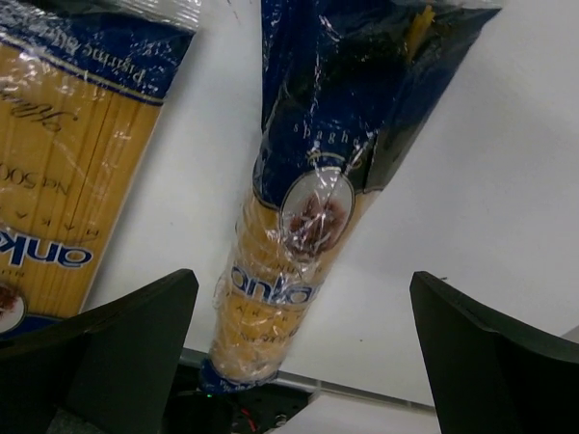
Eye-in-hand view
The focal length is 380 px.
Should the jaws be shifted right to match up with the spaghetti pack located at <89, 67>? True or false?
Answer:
false
